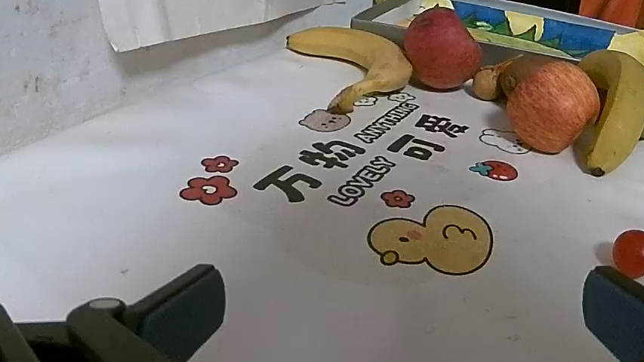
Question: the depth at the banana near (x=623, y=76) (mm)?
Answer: 393 mm

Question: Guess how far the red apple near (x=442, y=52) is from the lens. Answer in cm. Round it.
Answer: 45 cm

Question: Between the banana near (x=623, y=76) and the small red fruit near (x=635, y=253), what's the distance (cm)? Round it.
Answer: 17 cm

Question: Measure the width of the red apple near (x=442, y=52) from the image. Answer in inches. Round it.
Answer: 2 in

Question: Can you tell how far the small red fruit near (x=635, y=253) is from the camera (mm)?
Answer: 262 mm

